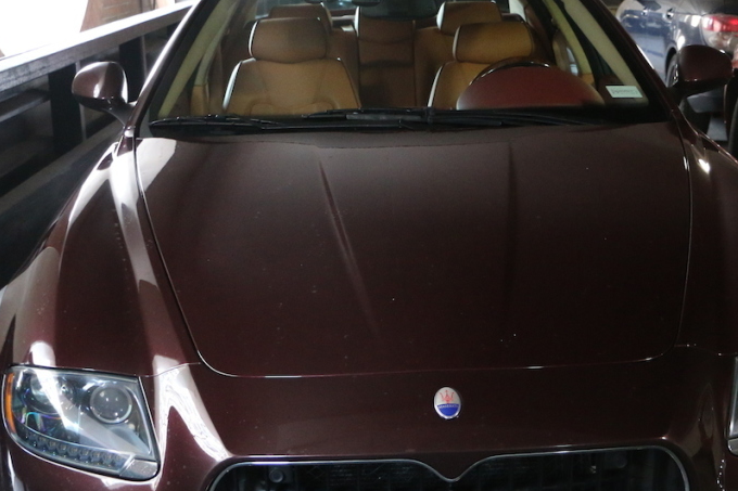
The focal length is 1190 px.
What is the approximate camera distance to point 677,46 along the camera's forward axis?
327 inches

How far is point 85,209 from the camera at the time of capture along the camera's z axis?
272 centimetres

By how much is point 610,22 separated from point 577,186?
105cm

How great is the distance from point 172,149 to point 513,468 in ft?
4.55

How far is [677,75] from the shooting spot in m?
3.50

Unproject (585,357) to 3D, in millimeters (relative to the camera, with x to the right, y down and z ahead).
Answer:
(377, 195, 2052)

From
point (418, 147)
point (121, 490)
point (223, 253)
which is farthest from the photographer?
point (418, 147)

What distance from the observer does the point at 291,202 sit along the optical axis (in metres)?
2.62

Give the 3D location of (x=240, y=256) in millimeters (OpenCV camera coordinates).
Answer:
(-255, 22, 2386)

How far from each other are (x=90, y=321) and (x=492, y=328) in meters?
0.74

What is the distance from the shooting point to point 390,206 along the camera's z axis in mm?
2577

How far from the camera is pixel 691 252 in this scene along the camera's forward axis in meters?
2.36

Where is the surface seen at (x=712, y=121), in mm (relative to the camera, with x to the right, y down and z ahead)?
(2514, -906, 8643)

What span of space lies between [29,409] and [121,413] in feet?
0.66

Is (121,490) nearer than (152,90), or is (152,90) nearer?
(121,490)

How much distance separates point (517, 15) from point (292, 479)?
2.41m

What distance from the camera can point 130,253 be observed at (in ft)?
8.02

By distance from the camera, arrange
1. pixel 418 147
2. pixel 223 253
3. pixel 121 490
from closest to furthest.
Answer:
pixel 121 490 < pixel 223 253 < pixel 418 147

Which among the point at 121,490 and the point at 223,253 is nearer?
the point at 121,490

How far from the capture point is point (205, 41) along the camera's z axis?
351 cm

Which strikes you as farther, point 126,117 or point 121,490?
point 126,117

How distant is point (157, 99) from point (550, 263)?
141 cm

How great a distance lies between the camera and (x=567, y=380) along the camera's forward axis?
2.01 metres
